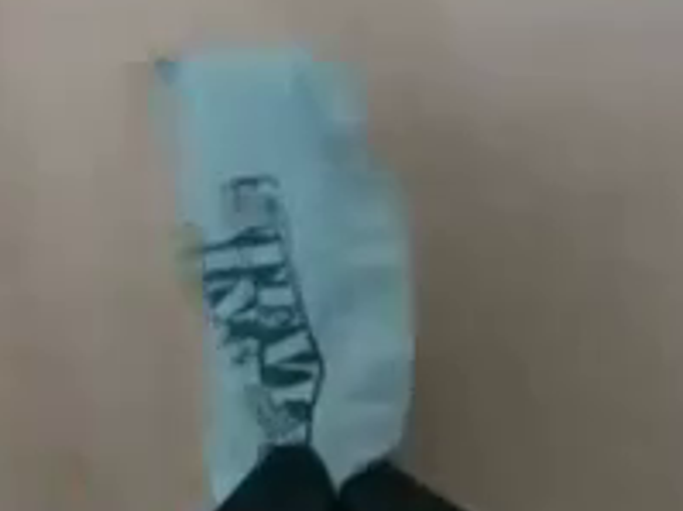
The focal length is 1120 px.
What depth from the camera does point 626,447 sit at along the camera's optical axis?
0.113m

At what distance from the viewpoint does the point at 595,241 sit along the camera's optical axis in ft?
0.368

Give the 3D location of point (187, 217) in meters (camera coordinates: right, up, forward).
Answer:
(-0.017, 0.004, 0.117)

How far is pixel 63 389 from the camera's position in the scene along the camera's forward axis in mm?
122

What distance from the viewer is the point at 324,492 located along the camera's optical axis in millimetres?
94

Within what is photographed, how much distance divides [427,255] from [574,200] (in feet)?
0.050

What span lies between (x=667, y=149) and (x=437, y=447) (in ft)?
0.121

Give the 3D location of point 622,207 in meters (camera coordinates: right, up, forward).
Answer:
(0.027, 0.005, 0.112)

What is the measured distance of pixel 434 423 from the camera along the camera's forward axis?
11.6 centimetres

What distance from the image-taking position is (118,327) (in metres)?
0.120

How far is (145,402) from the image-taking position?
0.395 feet

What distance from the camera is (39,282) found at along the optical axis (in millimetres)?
122

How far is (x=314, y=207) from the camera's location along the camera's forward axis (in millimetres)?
111

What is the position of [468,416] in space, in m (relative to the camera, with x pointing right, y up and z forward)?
(0.013, -0.017, 0.115)
